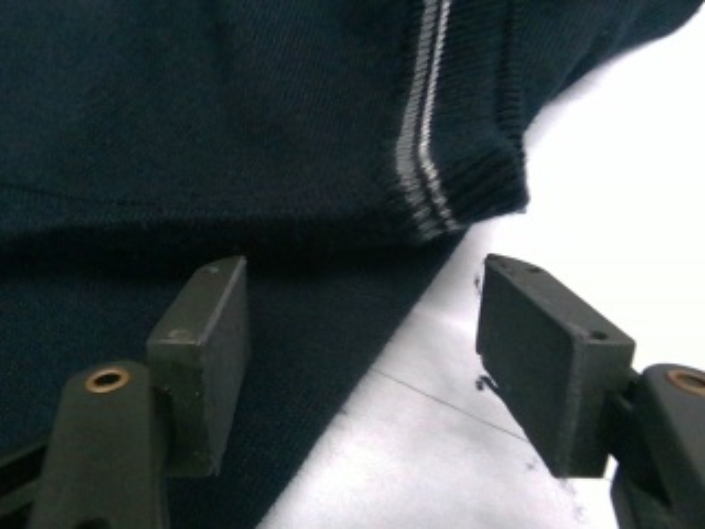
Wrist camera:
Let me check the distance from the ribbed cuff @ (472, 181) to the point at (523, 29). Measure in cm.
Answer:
About 4.8 centimetres apart.
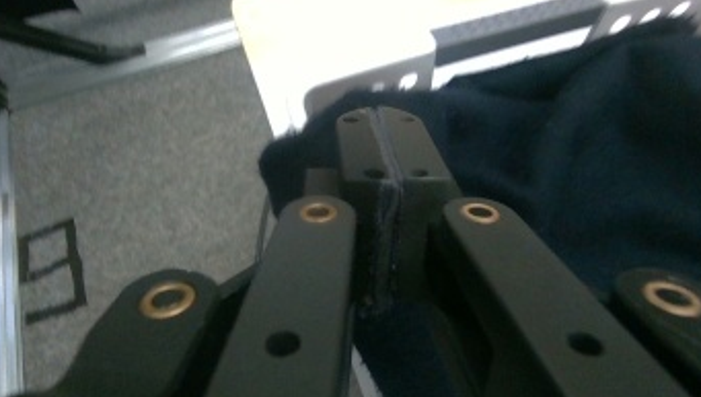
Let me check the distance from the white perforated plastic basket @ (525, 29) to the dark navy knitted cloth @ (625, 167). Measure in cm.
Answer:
About 7.4 centimetres apart.
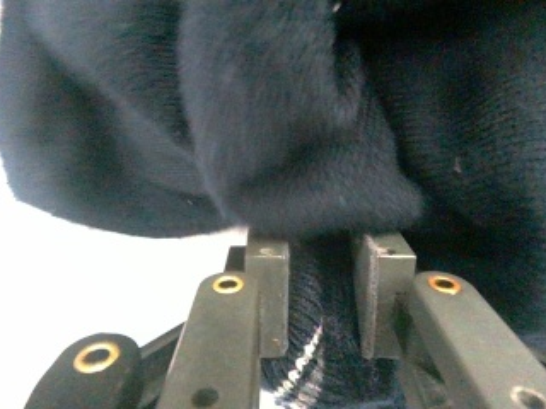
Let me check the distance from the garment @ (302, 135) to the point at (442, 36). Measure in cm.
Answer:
About 4.1 centimetres apart.
